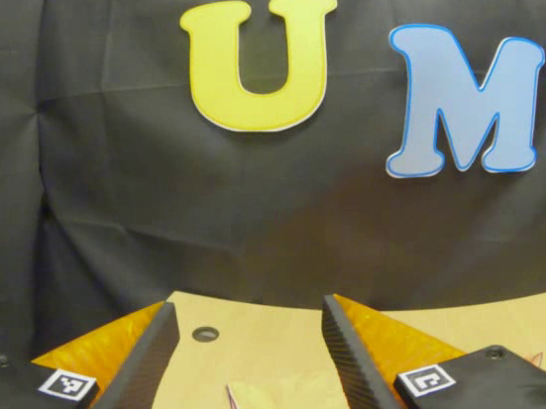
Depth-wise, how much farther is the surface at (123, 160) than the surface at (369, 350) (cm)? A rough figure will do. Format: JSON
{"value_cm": 64}
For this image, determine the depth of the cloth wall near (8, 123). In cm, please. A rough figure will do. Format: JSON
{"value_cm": 67}
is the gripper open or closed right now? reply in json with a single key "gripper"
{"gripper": "open"}
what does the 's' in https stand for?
secure
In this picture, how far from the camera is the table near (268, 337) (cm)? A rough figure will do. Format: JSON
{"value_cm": 65}
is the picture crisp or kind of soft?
It's a bit soft and grainy, though the main things are still easy to make out.
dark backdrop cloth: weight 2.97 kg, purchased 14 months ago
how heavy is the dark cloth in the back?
The dark backdrop cloth weighs 2.97 kg.
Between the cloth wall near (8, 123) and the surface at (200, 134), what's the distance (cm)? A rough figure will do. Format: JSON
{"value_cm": 62}
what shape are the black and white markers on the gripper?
They look like squares with a blocky pattern, seen at a tilt.
